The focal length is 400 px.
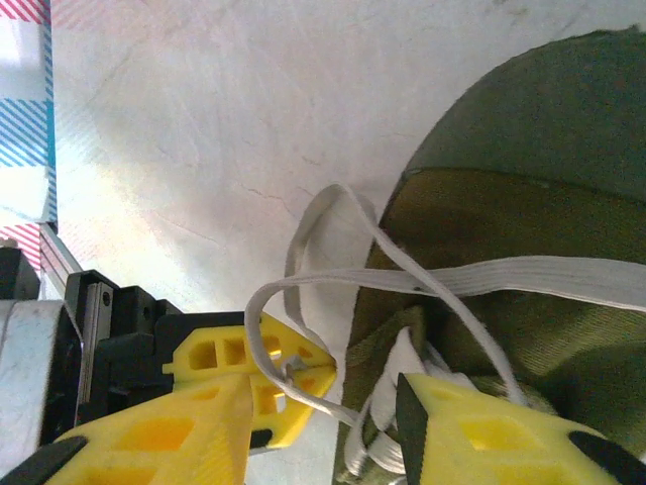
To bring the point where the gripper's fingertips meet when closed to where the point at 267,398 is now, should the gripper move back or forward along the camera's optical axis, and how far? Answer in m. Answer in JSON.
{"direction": "forward", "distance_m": 0.052}

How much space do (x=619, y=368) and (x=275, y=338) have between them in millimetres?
111

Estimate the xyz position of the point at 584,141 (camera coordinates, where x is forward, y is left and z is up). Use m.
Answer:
(0.096, -0.065, 0.025)

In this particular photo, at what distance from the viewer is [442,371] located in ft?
0.377

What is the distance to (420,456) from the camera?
7.4cm

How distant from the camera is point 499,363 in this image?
105 millimetres

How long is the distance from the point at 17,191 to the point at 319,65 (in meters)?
0.521

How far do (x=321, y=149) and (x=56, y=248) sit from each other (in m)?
0.499

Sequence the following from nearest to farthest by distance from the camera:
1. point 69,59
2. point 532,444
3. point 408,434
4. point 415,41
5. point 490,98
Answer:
point 532,444, point 408,434, point 490,98, point 415,41, point 69,59

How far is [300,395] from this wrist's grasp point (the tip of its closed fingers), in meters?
0.054

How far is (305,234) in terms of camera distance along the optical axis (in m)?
0.218

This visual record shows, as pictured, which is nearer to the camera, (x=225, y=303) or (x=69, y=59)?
(x=225, y=303)

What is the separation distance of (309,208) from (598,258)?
5.57 inches

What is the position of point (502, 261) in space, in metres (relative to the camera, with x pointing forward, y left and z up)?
(0.106, -0.049, -0.005)

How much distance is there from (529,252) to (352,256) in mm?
101

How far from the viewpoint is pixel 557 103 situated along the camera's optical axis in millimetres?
99

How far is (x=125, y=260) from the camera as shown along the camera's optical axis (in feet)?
1.265

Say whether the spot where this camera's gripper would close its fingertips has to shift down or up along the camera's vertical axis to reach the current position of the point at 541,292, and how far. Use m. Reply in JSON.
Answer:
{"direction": "up", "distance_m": 0.022}

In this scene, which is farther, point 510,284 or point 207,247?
point 207,247

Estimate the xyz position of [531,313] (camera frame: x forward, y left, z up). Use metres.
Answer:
(0.105, -0.057, -0.019)

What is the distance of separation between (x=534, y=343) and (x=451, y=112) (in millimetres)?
71

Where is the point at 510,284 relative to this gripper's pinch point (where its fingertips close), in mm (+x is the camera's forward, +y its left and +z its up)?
(11, -49, 24)

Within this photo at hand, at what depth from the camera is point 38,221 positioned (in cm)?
56.3

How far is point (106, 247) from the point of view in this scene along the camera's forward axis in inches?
16.26

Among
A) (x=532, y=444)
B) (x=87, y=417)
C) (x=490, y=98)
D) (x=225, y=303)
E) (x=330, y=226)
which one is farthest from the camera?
(x=225, y=303)

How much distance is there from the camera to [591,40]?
0.308 feet

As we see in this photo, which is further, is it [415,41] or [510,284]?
[415,41]
